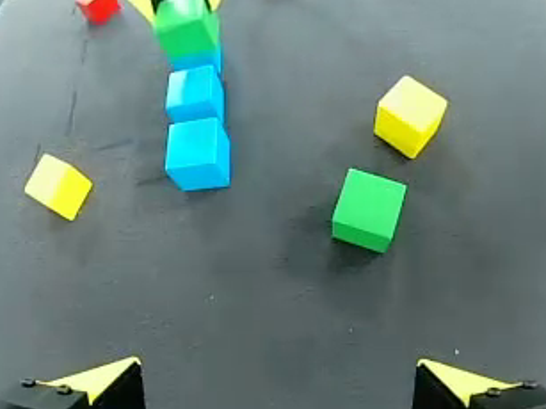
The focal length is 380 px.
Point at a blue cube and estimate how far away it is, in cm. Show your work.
Position in the image: (198, 150)
Edge pixels: (195, 122), (199, 190)
Span in the image = √((199 - 195)² + (190 - 122)²) = 68 px
Real span ≈ 3.9 cm
Distance = focal length · real span / span in the image = 380 · 3.9 / 68 = 21.8 cm
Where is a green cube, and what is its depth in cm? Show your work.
Position in the image: (369, 207)
Edge pixels: (337, 200), (396, 220)
Span in the image = √((396 - 337)² + (220 - 200)²) = 62 px
Real span ≈ 3.0 cm
Distance = focal length · real span / span in the image = 380 · 3.0 / 62 = 18.4 cm
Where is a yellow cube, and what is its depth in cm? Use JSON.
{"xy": [411, 112], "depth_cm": 18.8}
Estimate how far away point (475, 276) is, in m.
0.185
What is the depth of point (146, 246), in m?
0.217
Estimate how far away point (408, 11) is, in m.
0.254
